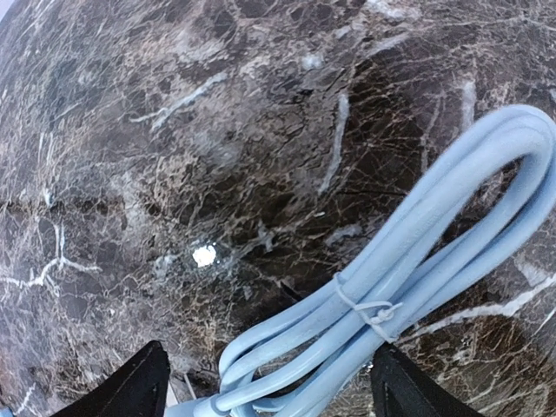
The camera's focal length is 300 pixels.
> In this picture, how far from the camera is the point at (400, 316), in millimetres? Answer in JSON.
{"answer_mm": 93}
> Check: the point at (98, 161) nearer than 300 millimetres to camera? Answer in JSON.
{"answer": true}
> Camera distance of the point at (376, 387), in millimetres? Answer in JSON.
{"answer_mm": 87}
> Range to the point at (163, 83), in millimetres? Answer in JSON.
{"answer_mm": 138}
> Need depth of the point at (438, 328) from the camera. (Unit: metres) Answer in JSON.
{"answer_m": 0.101}
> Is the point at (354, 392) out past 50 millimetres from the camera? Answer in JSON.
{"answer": true}
